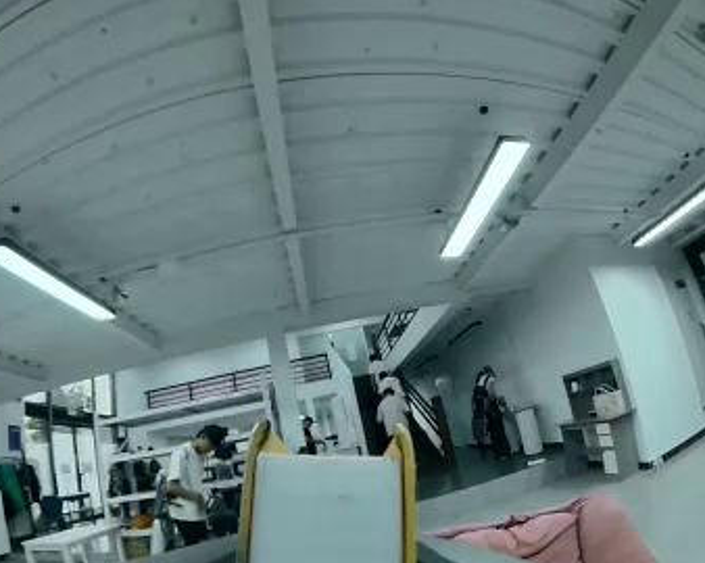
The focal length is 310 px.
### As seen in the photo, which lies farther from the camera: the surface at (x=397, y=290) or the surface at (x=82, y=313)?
surface at (x=397, y=290)

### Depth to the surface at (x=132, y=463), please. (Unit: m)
2.45

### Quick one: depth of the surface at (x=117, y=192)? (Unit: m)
1.75

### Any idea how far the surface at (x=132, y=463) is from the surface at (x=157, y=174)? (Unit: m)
2.82

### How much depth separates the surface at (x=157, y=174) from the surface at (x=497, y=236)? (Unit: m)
1.41

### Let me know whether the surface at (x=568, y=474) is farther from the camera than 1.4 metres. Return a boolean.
true

